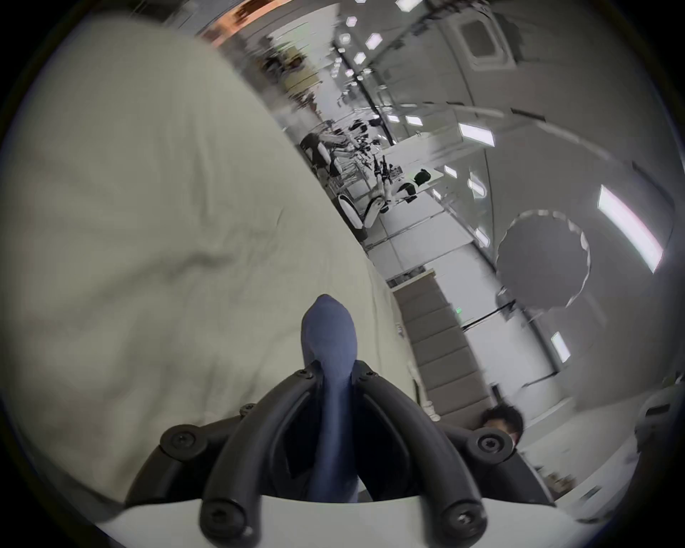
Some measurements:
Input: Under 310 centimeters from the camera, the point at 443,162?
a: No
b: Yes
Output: a
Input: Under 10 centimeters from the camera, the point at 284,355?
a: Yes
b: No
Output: b
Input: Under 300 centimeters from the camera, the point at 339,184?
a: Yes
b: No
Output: b
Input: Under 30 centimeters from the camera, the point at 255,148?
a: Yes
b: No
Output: b
